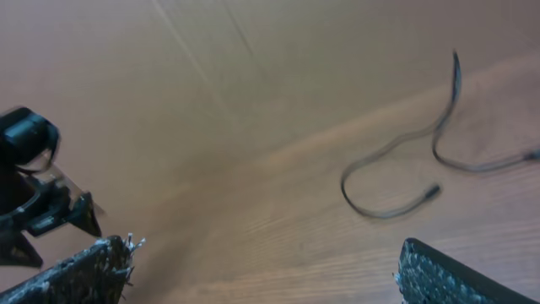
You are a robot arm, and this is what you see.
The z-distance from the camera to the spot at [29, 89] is 0.784m.
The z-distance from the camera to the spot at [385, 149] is 0.528m.
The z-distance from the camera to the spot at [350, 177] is 0.517m.
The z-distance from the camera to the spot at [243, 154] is 0.788m.
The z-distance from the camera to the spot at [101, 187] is 0.970m.
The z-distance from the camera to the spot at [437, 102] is 0.556m.
